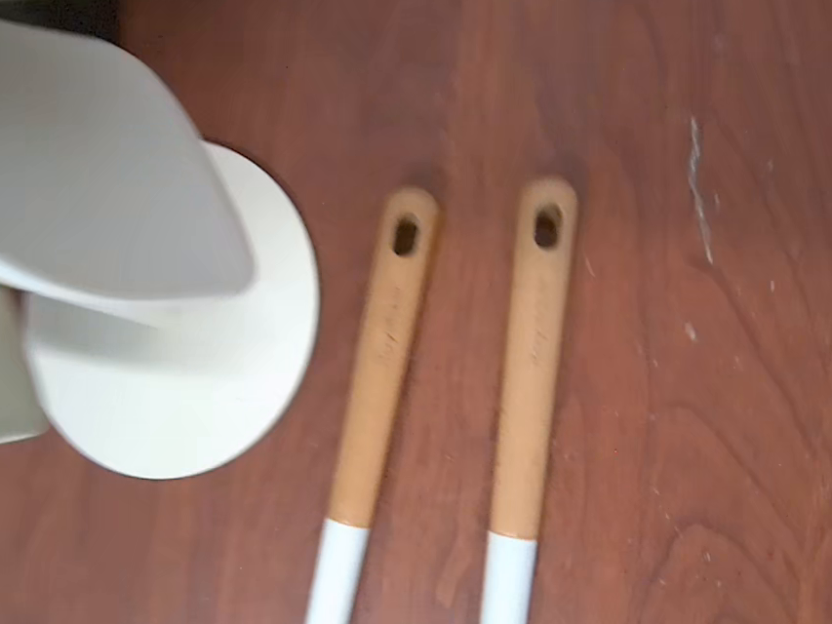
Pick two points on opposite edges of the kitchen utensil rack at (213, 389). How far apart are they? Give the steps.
True size: about 13.7 cm
Opposite edges: (62, 434), (307, 231)
Apparent size = sqrt((307 - 62)^2 + (434 - 231)^2) = 318 px
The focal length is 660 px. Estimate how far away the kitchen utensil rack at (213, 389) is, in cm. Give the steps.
Distance = focal length * true size / apparent size = 660 * 13.7 / 318 = 28.4 cm
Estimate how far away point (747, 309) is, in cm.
24.1
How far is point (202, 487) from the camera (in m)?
0.278
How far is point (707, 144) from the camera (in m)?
0.250
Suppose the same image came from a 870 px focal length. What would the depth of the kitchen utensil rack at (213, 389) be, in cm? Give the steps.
Distance = focal length * true size / apparent size = 870 * 13.7 / 318 = 37.5 cm
